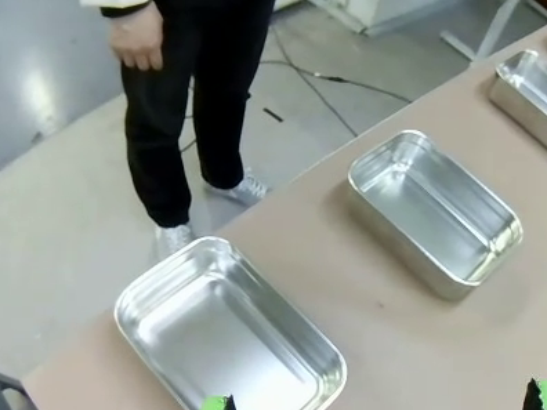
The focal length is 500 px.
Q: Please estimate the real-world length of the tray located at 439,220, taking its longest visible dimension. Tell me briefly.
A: 19.1cm end to end.
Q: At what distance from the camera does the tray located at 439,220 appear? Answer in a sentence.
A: That's 57.9cm.
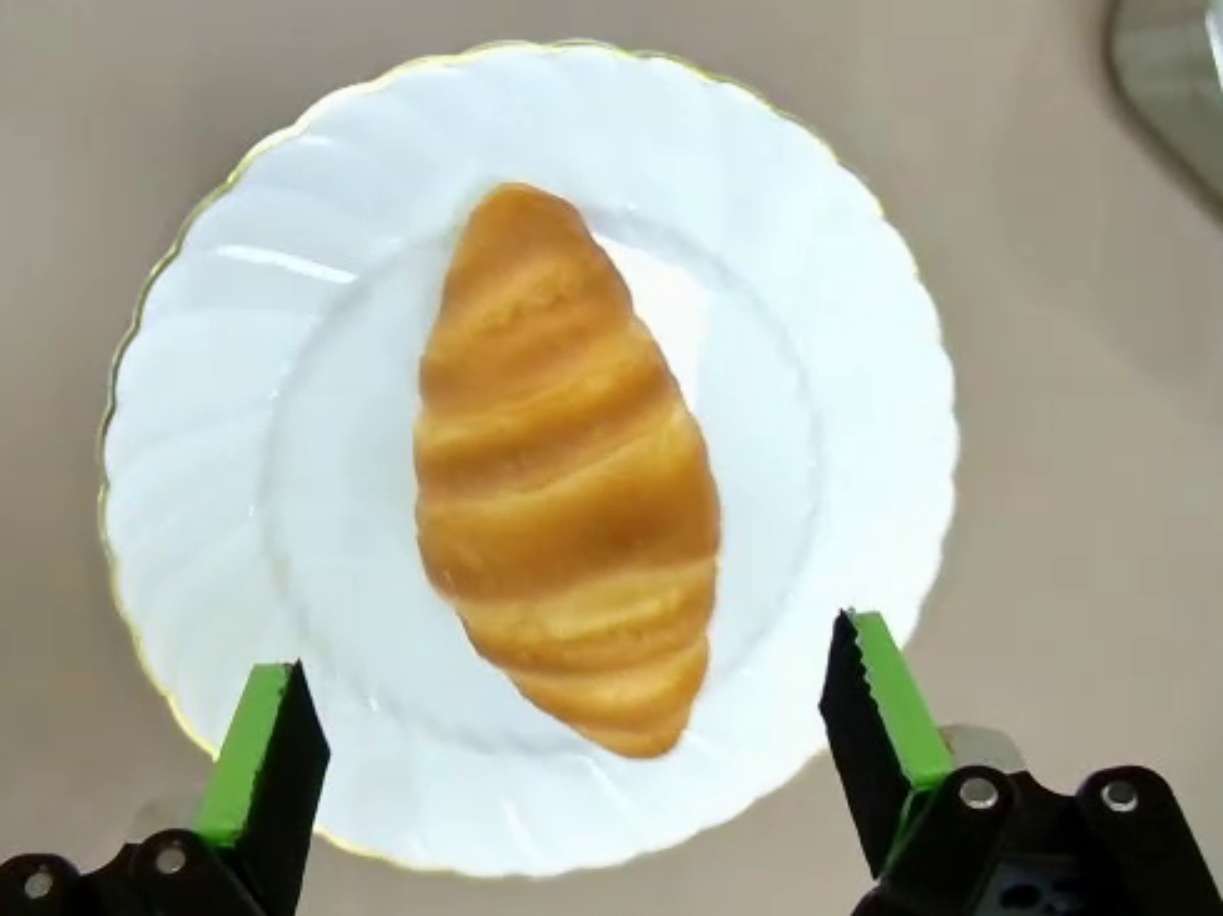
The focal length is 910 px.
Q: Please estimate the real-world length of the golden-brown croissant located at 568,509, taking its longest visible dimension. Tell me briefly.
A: 11.4cm end to end.
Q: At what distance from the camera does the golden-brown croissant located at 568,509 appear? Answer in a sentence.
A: That's 18.8cm.
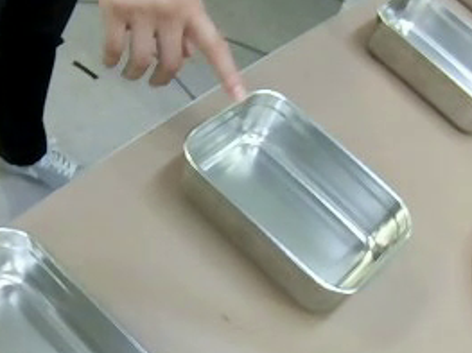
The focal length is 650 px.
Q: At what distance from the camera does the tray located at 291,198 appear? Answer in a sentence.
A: That's 57.9cm.
